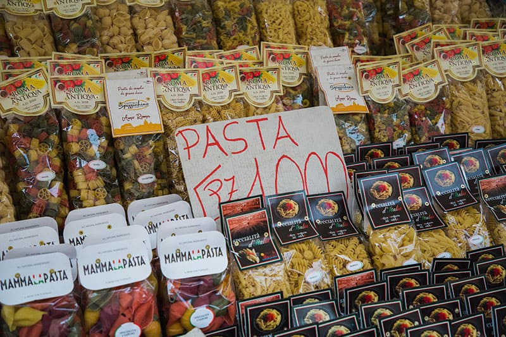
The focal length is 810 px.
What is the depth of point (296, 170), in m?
1.527
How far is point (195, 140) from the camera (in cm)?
150.0
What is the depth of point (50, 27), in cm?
166.2
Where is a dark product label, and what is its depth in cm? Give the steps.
Position in the image: (252, 239)
Edge pixels: (241, 214), (262, 264)
Size in pixels = √((262 − 241)² + (264 − 214)²) = 54 px
Real size ≈ 9.3 cm
Distance from the camera = focal length × real size / size in pixels = 810 × 9.3 / 54 = 139.5 cm
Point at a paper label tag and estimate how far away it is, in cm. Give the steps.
Position in the image: (113, 264)
Edge pixels: (78, 270), (147, 258)
Size in pixels = √((147 − 78)² + (270 − 258)²) = 70 px
Real size ≈ 10.9 cm
Distance from the camera = focal length × real size / size in pixels = 810 × 10.9 / 70 = 126.1 cm
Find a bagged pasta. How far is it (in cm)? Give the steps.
Position in the image: (86, 141)
Edge pixels: (74, 76), (97, 205)
Size in pixels = √((97 − 74)² + (205 − 76)²) = 131 px
Real size ≈ 24.8 cm
Distance from the camera = focal length × real size / size in pixels = 810 × 24.8 / 131 = 153.3 cm
